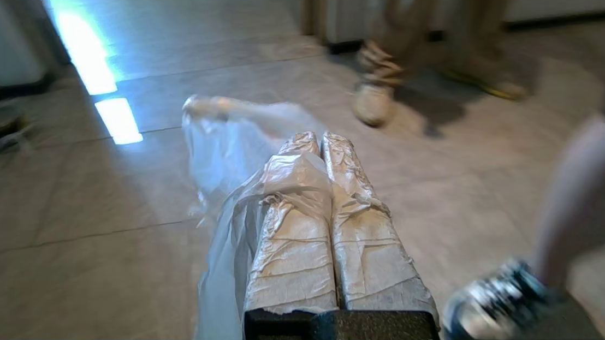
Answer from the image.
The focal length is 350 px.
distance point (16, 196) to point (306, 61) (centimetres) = 113
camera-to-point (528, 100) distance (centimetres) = 130
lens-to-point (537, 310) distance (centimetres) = 70
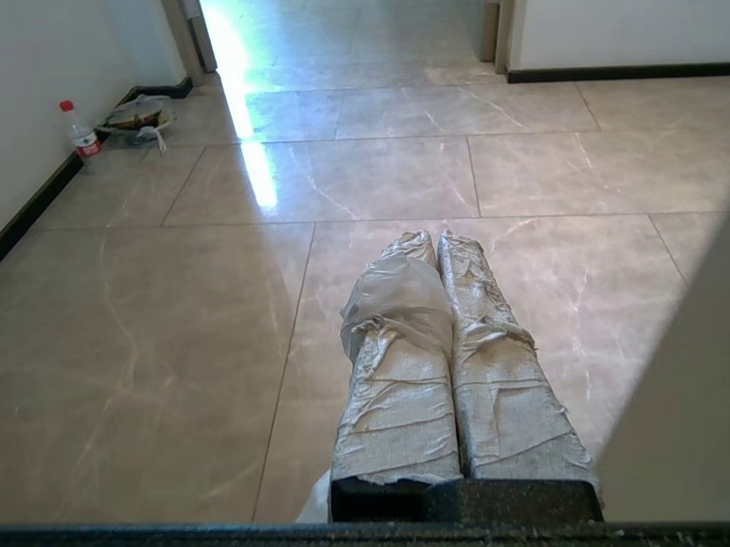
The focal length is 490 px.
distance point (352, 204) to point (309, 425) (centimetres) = 63
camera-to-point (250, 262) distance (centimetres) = 117
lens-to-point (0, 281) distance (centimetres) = 120
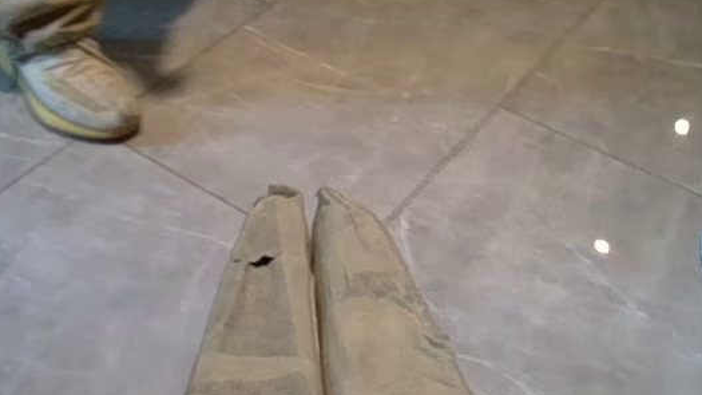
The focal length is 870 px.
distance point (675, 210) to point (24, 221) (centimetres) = 83
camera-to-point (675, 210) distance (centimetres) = 118
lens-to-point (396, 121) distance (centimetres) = 126
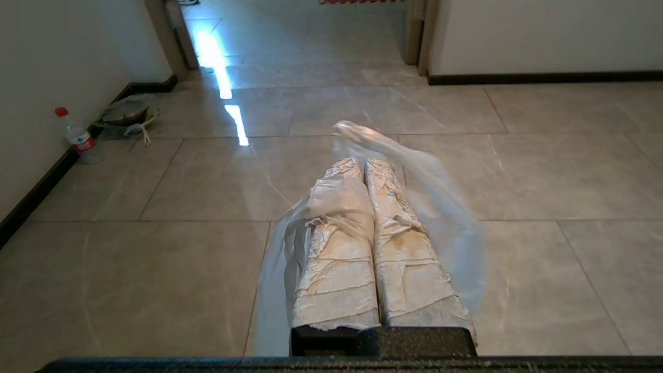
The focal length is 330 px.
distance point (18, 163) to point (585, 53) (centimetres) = 212
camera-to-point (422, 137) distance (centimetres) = 124
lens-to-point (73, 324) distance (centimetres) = 79
